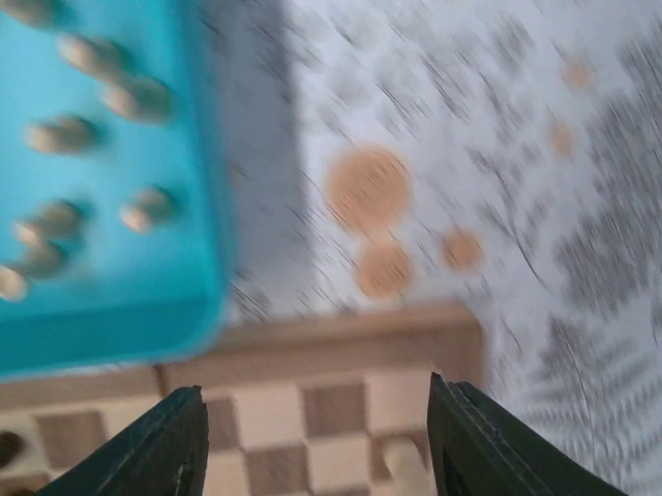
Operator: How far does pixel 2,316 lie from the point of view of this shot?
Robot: 0.198 metres
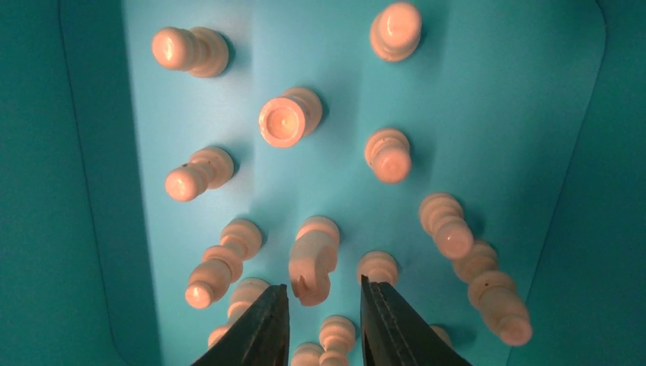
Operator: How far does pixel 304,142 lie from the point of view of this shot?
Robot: 0.120 metres
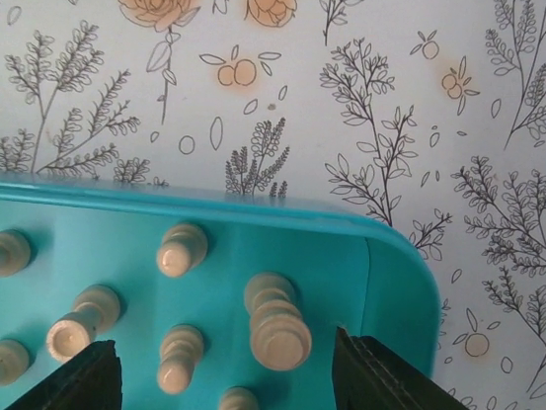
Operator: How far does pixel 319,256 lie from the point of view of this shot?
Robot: 0.153 metres
